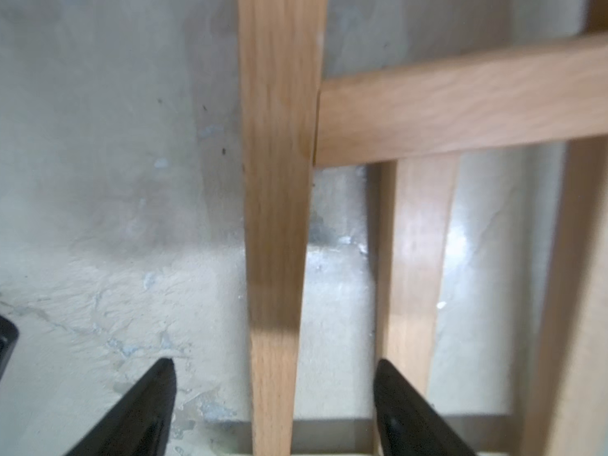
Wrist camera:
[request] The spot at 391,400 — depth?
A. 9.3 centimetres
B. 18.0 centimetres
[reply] A. 9.3 centimetres
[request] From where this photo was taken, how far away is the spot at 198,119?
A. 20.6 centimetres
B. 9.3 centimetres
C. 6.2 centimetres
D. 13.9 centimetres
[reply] B. 9.3 centimetres
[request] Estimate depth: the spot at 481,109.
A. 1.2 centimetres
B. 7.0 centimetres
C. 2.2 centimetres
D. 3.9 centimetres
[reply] B. 7.0 centimetres
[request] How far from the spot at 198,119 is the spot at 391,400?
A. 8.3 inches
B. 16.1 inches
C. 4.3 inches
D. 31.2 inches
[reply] C. 4.3 inches
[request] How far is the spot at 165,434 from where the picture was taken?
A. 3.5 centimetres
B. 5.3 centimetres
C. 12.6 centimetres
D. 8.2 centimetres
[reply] D. 8.2 centimetres
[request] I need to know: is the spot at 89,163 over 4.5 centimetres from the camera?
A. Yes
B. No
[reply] A. Yes
